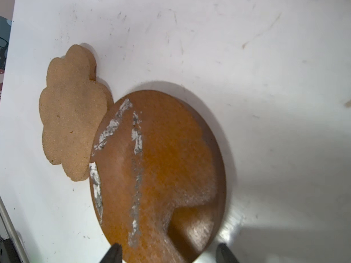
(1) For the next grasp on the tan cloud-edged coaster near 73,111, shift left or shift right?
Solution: From what I can see, left.
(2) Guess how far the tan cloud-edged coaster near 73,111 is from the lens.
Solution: I'd say 18.1 cm.
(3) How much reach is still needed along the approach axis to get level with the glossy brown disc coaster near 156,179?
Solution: Approx. 3.3 cm.
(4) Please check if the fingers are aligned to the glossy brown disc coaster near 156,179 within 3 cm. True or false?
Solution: True
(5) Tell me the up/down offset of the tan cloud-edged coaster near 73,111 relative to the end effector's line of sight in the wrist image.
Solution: About 3.1 cm up.
